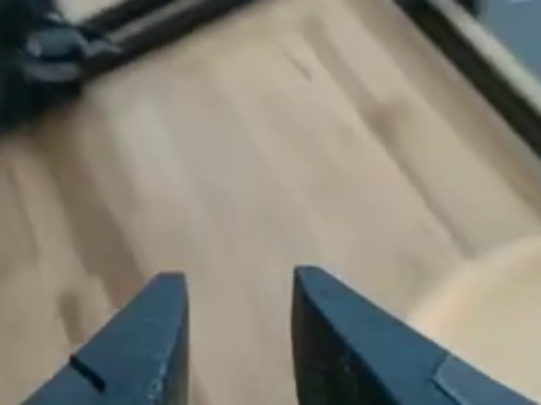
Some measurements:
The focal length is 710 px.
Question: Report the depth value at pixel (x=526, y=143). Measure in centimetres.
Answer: ~61.1 cm

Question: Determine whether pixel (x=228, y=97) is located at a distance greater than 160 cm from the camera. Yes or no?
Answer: no

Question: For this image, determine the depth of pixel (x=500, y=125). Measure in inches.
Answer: ~24.6 in

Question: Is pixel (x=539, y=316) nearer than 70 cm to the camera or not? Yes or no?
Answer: yes

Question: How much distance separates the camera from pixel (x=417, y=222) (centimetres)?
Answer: ~59.0 cm

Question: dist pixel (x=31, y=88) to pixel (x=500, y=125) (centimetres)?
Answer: ~38.6 cm

